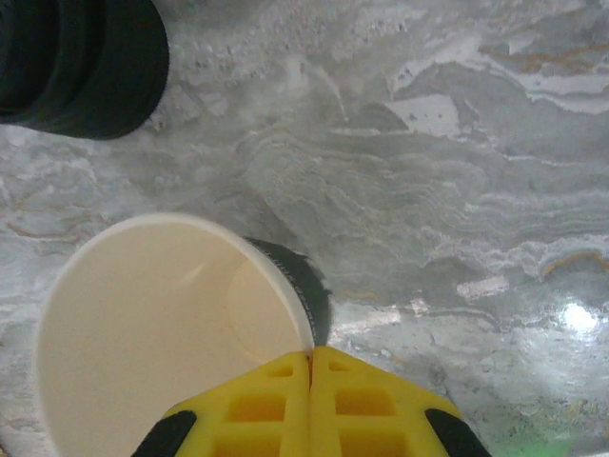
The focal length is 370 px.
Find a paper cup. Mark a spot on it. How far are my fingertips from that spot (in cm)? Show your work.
Where the fingertips would meet: pixel (309, 369), depth ≈ 9.3 cm
Paper cup: pixel (169, 305), depth ≈ 15.1 cm
Ahead = object depth - fingertip depth = 15.1 - 9.3 = 5.8 cm
Right of the fingertips ≈ -5.6 cm
Down from the fingertips ≈ -0.4 cm
Straight-line distance = √(ahead² + right² + down²) = √(5.8² + (-5.6)² + (-0.4)²) = 8.1 cm
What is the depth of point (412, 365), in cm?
20.8
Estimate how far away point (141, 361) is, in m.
0.138
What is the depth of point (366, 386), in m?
0.072
